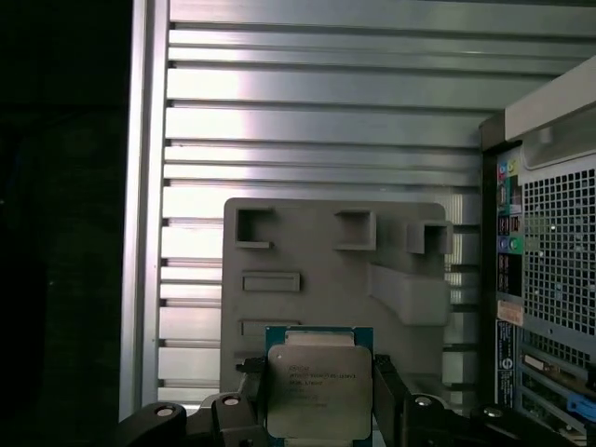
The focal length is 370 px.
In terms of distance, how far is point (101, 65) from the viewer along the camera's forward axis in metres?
1.182

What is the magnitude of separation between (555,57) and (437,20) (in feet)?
0.419

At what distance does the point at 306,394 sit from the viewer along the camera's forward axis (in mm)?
150

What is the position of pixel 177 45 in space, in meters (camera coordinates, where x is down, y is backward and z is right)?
(-0.185, -0.373, -0.121)

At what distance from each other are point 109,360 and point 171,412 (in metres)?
1.263

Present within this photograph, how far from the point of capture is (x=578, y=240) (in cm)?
25.5

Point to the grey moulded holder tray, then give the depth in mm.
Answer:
(335, 280), 361 mm

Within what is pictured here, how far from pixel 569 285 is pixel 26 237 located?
1400mm

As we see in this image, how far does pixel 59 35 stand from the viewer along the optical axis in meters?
1.184

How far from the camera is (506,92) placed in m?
0.375

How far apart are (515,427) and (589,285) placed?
0.649ft

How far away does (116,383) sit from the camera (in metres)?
1.168

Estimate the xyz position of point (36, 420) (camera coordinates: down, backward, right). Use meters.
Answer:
(0.614, -1.161, -0.824)

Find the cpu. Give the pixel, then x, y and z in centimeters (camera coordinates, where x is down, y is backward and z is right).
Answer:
(317, 394), at (6.8, -15.0, 0.9)

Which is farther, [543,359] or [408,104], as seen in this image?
[408,104]

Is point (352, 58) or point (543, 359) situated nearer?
point (543, 359)

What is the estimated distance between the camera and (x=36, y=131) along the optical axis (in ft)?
3.857

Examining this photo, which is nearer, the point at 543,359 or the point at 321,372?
the point at 321,372

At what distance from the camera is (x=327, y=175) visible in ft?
1.218
